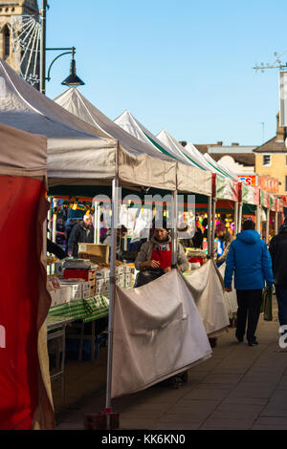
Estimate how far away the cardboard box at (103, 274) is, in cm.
986.3
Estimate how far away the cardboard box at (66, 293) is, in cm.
821.9
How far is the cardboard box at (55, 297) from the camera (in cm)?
788.7
